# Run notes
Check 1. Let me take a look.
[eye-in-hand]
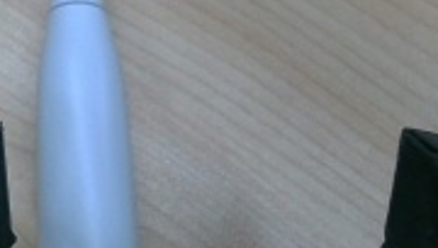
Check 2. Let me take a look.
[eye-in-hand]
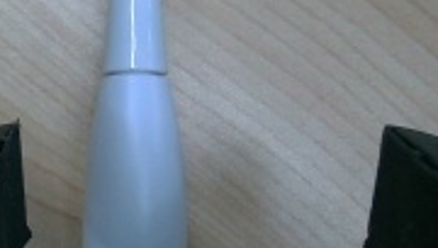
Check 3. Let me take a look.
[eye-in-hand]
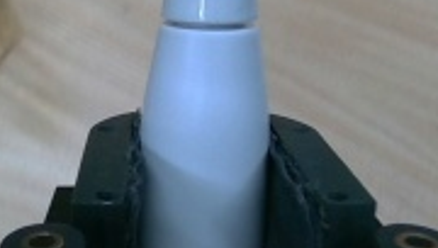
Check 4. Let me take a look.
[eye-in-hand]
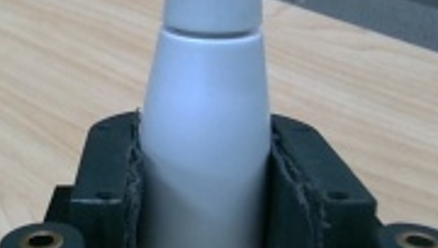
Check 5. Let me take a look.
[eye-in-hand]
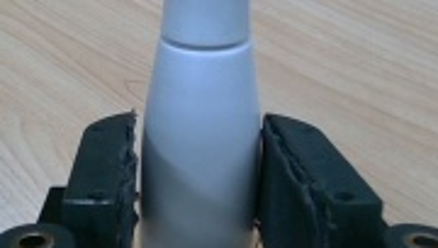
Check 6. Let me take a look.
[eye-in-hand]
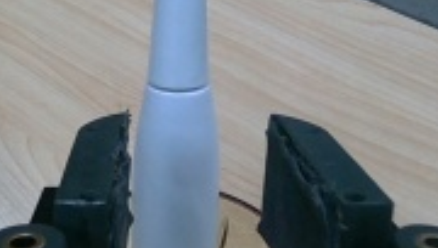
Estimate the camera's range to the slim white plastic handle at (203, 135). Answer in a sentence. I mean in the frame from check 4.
I'd estimate 86 mm.
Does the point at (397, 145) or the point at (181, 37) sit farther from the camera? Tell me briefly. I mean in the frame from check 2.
The point at (181, 37), I'd say.
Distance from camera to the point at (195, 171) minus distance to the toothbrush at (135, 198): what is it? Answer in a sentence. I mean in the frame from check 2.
The point at (195, 171) is farther by 23 mm.
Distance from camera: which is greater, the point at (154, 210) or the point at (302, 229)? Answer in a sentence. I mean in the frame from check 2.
The more distant is the point at (302, 229).
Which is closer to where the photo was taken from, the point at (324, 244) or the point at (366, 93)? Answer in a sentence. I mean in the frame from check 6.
The point at (324, 244) is closer to the camera.
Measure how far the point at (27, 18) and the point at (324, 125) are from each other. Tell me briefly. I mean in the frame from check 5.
Just about 174 mm.
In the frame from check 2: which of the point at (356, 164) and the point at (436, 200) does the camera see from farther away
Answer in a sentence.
The point at (356, 164) is farther.
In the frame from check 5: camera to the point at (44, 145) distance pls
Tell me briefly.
Depth: 243 mm.
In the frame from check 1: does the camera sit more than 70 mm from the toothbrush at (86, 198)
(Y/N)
Y
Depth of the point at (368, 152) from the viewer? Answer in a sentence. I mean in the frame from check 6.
The depth is 307 mm.
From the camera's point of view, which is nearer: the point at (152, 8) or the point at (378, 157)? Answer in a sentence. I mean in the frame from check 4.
I'd say the point at (378, 157).
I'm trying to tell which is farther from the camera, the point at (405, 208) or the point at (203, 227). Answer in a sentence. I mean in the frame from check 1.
The point at (203, 227), it's more distant.
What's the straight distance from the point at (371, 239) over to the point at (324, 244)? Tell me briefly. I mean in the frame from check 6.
6 mm or so.
